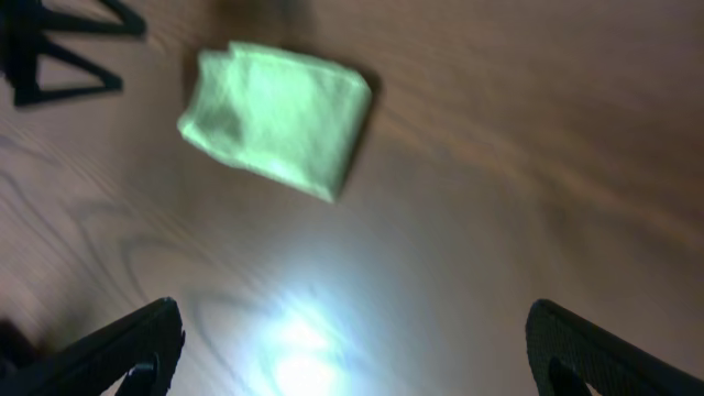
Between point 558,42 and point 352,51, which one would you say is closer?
point 558,42

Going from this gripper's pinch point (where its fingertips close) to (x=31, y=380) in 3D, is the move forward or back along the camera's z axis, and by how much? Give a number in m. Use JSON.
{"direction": "back", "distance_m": 0.038}

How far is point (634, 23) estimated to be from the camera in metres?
0.261

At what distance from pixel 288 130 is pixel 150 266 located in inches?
8.49

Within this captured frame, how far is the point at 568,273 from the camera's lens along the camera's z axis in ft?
0.815

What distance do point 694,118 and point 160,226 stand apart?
0.462m

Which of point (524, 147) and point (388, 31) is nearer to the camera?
point (524, 147)

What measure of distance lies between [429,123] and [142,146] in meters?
0.321

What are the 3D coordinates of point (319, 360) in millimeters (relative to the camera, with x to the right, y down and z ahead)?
(-24, 136, 296)

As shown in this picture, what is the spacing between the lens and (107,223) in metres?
0.402

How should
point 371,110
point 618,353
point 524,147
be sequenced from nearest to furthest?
point 618,353 → point 524,147 → point 371,110

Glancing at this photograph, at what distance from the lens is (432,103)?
30.2cm

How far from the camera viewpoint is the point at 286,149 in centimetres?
29.7

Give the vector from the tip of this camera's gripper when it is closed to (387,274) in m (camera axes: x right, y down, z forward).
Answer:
(0.032, 0.028, 0.195)

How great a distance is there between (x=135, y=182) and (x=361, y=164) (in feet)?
0.868

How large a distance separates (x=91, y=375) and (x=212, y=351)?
0.979ft

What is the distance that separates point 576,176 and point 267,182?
0.844 feet

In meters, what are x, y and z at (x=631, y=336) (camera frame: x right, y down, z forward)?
(0.185, 0.091, 0.231)

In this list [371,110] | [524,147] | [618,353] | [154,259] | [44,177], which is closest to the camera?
[618,353]

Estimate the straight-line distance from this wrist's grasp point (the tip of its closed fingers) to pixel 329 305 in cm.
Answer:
21.5

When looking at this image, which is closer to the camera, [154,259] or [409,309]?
[409,309]

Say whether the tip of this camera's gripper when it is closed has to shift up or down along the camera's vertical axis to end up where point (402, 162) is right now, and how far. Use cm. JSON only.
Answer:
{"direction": "up", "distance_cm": 6.4}

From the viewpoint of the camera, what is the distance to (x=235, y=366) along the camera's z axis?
1.047 ft

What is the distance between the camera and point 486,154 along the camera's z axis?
280 millimetres

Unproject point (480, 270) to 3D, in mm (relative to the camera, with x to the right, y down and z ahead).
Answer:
(99, 55, 268)

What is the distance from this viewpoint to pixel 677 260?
0.753ft

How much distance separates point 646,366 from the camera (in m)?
0.060
